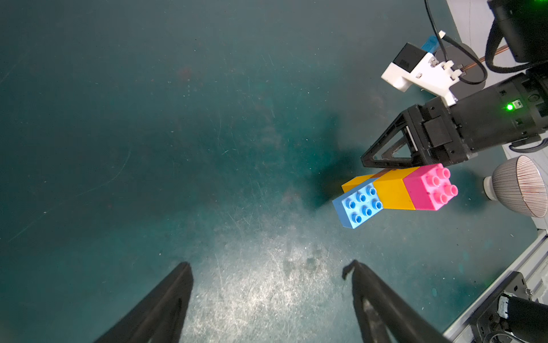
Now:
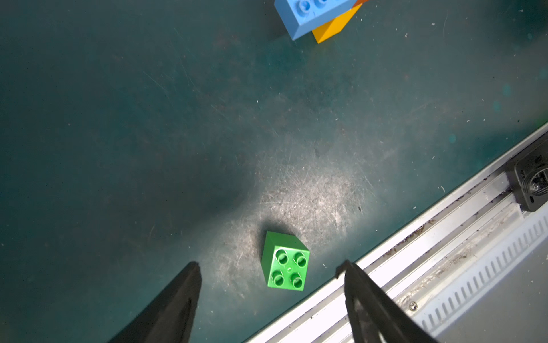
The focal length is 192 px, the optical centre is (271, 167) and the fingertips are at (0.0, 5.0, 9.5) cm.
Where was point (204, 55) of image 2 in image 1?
[274, 207]
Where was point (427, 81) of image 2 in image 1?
[418, 244]
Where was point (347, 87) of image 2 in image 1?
[367, 242]
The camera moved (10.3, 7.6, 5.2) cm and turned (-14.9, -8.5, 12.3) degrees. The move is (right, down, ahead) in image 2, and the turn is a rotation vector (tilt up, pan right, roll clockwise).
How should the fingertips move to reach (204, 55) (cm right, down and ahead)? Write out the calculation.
Same point in image 1: (274, 207)
Lens distortion: small
Corrected for the turn = (274, 207) rotated by (14.9, 8.5, -12.3) degrees = (306, 152)
Disparity in x = 306 - 204 = 102 px
Pixels from centre = 306 - 271 = 35 px
Depth = (focal length * move right - pixels from centre * move ahead) / disparity = (192 * 10.3 - 35 * 5.2) / 102 = (1977.6 - 182) / 102 = 1795.6 / 102 = 17.6 cm
Right of the camera: about -6.2 cm
Down from the camera: about -9.5 cm
From the fingertips = (right, down, depth) - fingertips = (-6.2, -9.5, 17.6) - (0.0, 5.0, 9.5) = (-6.2, -14.5, 8.1) cm
If I closed now, would that point be between the fingertips? no
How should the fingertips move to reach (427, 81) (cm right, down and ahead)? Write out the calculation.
Same point in image 1: (418, 244)
Lens distortion: small, but non-square pixels can throw off triangulation
Depth by eye: about 22.7 cm
Right of the camera: about 18.5 cm
Down from the camera: about -9.5 cm
From the fingertips = (right, down, depth) - fingertips = (18.5, -9.5, 22.7) - (0.0, 5.0, 9.5) = (18.5, -14.5, 13.2) cm
If I closed now, would that point be between the fingertips? no
